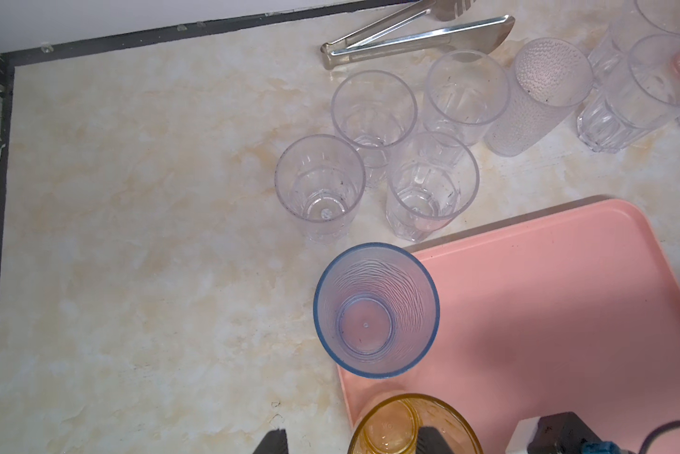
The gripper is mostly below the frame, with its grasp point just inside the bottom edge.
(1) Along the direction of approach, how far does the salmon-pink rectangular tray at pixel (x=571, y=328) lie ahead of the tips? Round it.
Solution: 8 in
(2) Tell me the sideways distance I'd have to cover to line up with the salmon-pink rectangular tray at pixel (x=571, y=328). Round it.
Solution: 10 in to the right
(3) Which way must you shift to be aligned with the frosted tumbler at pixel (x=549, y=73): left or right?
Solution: right
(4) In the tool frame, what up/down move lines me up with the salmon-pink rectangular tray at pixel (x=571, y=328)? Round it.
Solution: 5 in down
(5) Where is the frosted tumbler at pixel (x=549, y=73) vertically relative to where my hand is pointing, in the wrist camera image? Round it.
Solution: 4 in up
